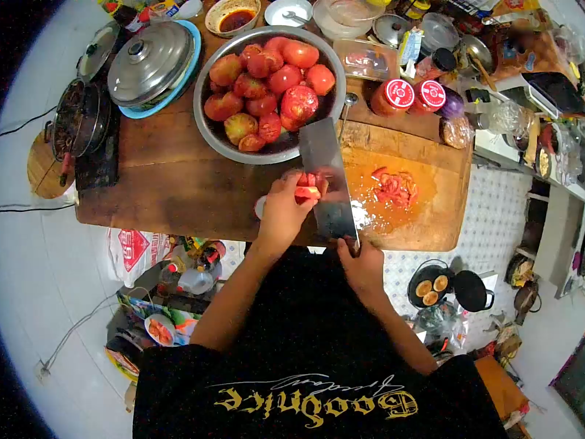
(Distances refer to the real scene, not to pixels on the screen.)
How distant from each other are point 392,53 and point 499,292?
86.67 inches

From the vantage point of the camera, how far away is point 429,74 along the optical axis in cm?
41.6

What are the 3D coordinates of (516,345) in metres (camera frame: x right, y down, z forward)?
(2.366, 1.402, 1.197)

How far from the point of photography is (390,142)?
1.627ft

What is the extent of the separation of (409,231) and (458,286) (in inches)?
44.95

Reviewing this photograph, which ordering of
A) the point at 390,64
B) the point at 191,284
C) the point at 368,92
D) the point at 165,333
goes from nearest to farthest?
the point at 390,64 < the point at 368,92 < the point at 165,333 < the point at 191,284

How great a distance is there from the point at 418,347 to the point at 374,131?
1.587ft

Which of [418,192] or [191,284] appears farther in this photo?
[191,284]

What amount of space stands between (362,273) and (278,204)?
7.13 inches

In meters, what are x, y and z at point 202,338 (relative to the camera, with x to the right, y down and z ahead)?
(-0.147, 0.179, 0.295)

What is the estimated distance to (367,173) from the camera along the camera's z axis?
521 mm

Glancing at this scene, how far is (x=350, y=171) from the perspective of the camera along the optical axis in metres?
0.526

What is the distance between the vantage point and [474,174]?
1.121 metres

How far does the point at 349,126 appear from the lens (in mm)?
495

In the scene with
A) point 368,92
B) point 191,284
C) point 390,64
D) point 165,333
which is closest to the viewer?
point 390,64

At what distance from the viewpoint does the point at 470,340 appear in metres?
1.466

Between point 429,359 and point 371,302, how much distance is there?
165 millimetres

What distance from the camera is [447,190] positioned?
20.23 inches

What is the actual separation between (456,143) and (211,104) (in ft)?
2.099

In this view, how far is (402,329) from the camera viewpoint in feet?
1.035

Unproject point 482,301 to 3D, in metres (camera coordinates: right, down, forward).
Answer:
(1.183, 0.530, 0.977)

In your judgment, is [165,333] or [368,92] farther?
[165,333]
